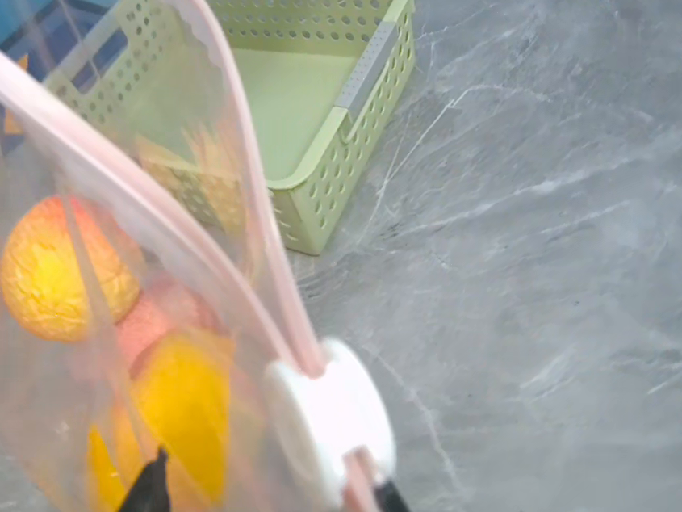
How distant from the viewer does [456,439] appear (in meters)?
0.301

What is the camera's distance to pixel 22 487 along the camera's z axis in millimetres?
336

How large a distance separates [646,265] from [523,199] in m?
0.074

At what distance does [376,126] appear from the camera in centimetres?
40.8

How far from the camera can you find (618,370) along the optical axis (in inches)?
11.88

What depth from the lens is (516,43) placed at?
0.442m

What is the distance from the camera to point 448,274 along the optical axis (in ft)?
1.147

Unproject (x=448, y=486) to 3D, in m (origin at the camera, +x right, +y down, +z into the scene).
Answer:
(0.049, 0.102, 0.291)

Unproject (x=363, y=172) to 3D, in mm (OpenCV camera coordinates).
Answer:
(14, -61, 409)

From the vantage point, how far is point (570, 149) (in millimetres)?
377

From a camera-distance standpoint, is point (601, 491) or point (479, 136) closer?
point (601, 491)

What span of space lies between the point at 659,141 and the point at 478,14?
0.187 meters

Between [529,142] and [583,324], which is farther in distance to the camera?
[529,142]

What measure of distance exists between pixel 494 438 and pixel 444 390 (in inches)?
1.24

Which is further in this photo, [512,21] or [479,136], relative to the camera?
[512,21]

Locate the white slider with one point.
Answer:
[332,419]

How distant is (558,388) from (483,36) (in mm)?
280

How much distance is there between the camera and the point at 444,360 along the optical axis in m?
0.323
